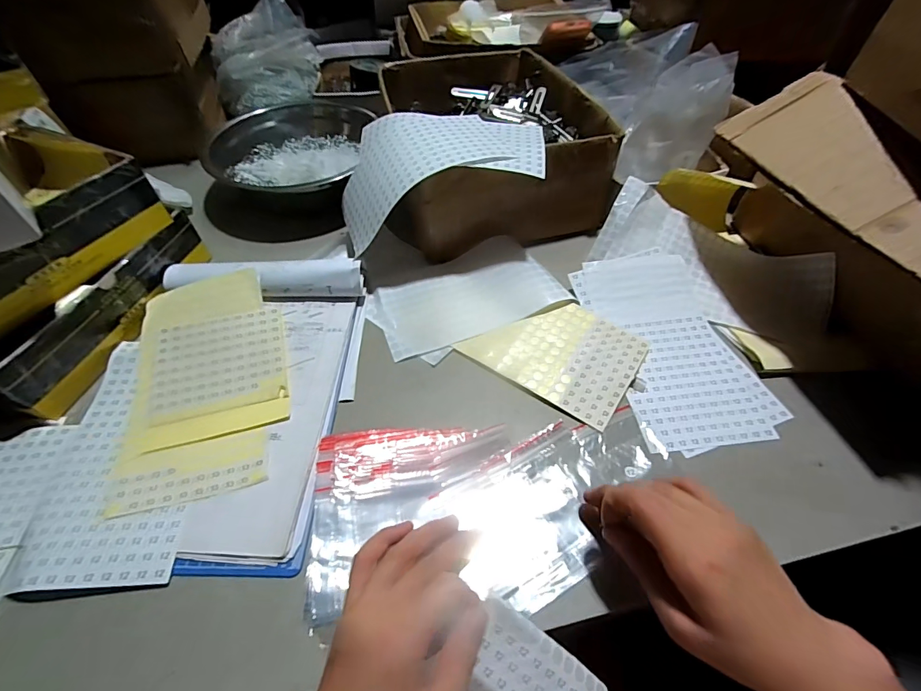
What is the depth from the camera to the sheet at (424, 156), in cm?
50.4
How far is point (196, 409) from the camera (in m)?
0.404
